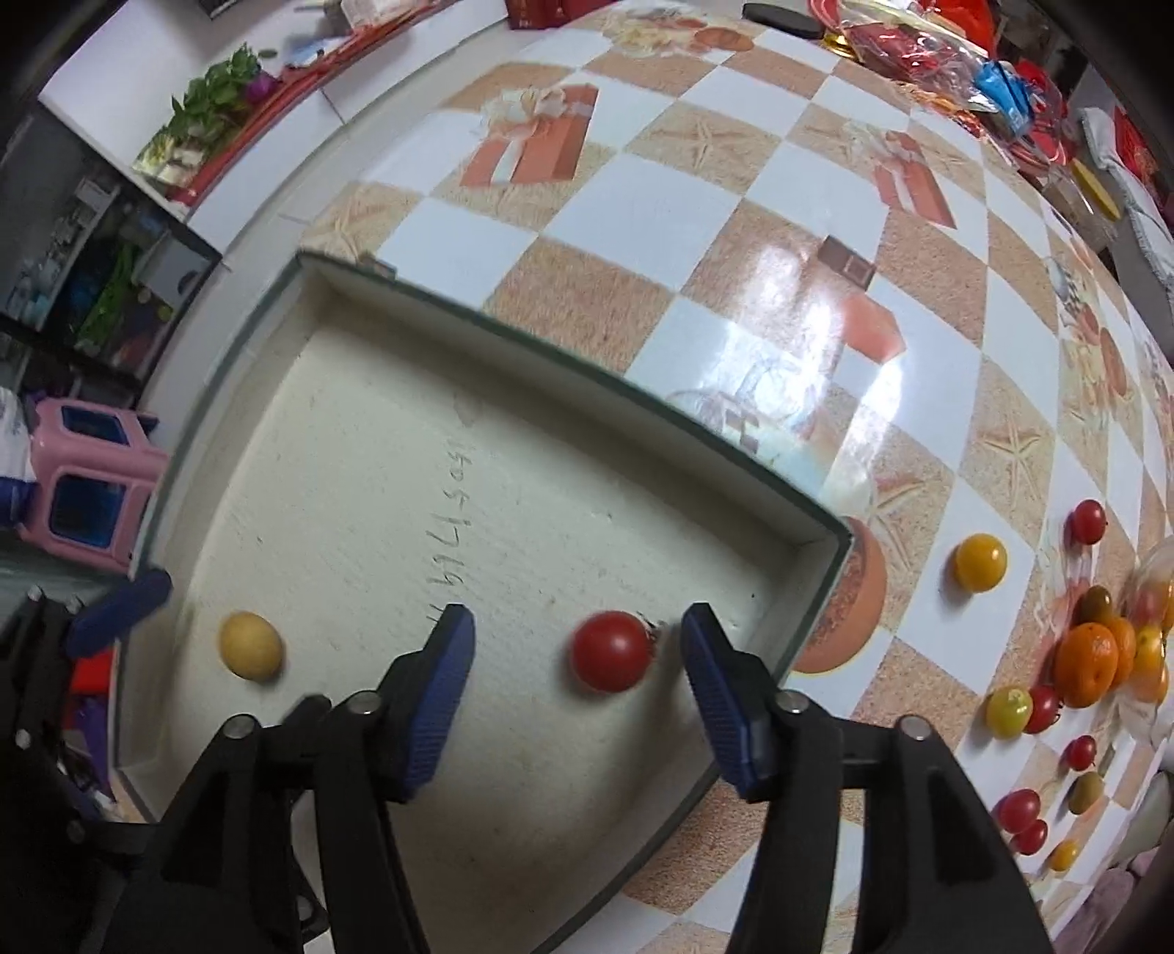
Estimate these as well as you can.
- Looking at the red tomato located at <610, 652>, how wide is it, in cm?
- Width-wise, the red tomato located at <610, 652> comes in at 2 cm.
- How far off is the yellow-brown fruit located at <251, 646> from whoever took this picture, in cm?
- In camera coordinates, the yellow-brown fruit located at <251, 646> has a depth of 12 cm.
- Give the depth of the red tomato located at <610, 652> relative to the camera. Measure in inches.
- The red tomato located at <610, 652> lies at roughly 4 in from the camera.
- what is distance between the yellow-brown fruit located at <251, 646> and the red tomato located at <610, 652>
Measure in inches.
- The yellow-brown fruit located at <251, 646> and the red tomato located at <610, 652> are 5 in apart.
